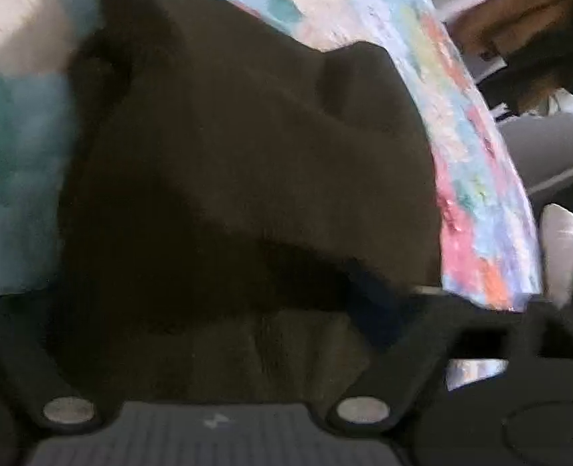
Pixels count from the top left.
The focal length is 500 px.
From the viewpoint of this photo, point (51, 165) is 0.137 meters away.
From the viewpoint, point (161, 46) is farther than point (525, 392) by approximately 0.078 meters.
The distance from the camera to point (340, 7) exceeds that to point (27, 84) by 0.268 meters.
Along the camera's viewing axis, point (424, 372) is 0.077 meters out.
